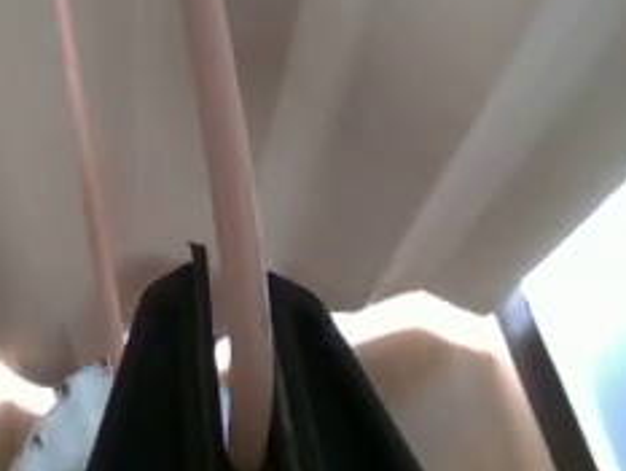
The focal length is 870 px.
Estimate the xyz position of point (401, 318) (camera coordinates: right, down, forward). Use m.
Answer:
(0.124, 0.124, 1.294)

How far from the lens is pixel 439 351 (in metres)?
1.29

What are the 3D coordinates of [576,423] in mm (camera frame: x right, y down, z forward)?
(342, 251, 1190)

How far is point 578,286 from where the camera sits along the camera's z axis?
3.767 feet

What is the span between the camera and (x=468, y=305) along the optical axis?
1.28 m

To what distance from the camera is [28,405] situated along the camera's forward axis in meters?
1.08

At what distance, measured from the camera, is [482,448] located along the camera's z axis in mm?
1233

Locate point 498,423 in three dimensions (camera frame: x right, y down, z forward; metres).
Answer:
(0.256, 0.266, 1.251)

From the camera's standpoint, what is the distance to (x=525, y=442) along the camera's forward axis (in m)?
1.24

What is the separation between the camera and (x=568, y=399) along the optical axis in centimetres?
120.3

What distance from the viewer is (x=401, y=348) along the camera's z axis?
127.3cm

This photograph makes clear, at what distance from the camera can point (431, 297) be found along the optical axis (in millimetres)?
1299
